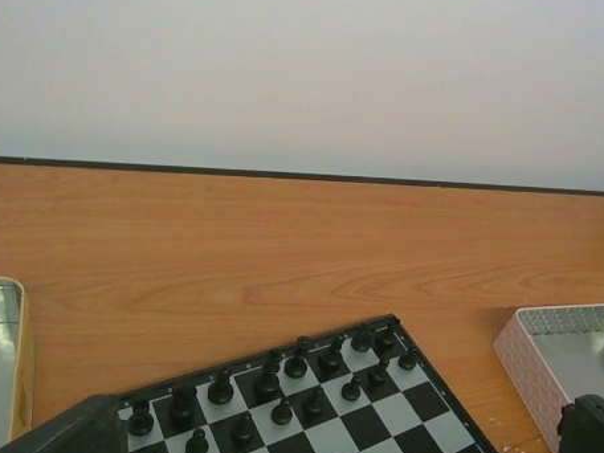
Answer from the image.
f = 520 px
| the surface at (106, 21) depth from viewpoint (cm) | 53.8 |
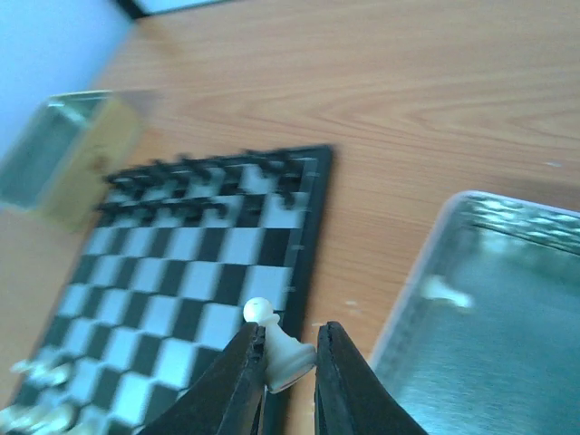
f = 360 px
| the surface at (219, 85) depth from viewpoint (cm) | 44.2 |
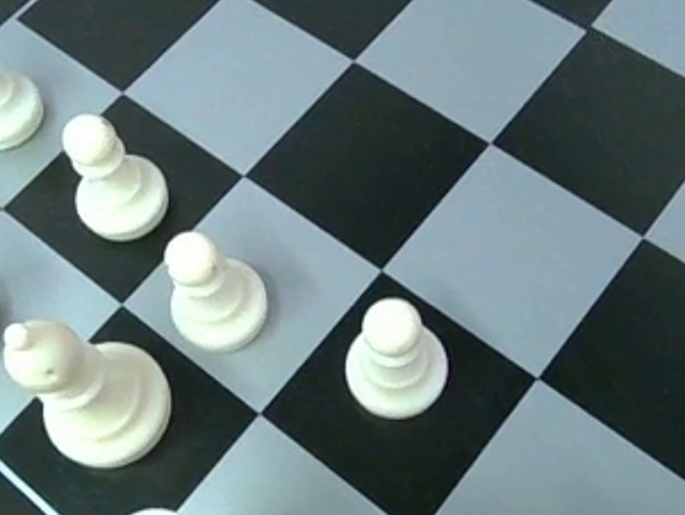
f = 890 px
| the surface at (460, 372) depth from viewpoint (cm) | 14.2 |
